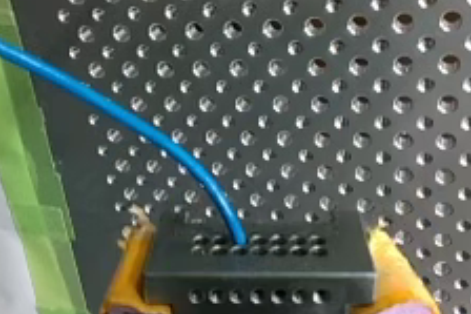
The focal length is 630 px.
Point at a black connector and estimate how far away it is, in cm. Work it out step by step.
Location: (259, 256)
Edge pixels: (146, 264), (371, 264)
Apparent size = 371 − 146 = 225 px
Physical size ≈ 4.1 cm
Distance = focal length × physical size ÷ apparent size = 630 × 4.1 ÷ 225 = 11.5 cm
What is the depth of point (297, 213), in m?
0.357
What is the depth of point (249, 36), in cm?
30.7
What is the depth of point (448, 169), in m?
0.318
